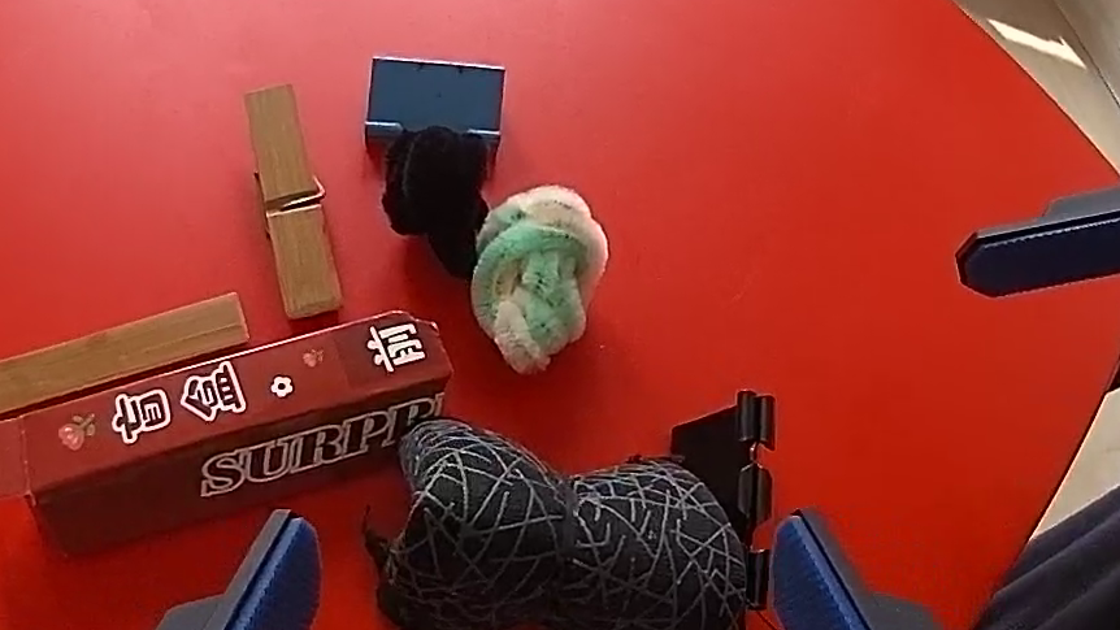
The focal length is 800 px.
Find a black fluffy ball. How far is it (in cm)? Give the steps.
Location: (435, 195)
Edges: (424, 241), (449, 129)
Size in the image = √((449 − 424)² + (241 − 129)²) = 115 px
Physical size ≈ 2.4 cm
Distance = focal length × physical size / size in the image = 800 × 2.4 / 115 = 16.7 cm
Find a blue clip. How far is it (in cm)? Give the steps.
Location: (435, 90)
Edges: (366, 102), (501, 112)
Size in the image = √((501 − 366)² + (112 − 102)²) = 135 px
Physical size ≈ 3.2 cm
Distance = focal length × physical size / size in the image = 800 × 3.2 / 135 = 19.0 cm
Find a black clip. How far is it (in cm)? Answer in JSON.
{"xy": [734, 448], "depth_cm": 14.1}
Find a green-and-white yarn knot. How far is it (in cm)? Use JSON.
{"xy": [538, 265], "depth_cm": 15.5}
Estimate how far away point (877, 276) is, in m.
0.196
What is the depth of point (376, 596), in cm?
13.5
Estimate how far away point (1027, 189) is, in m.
0.231
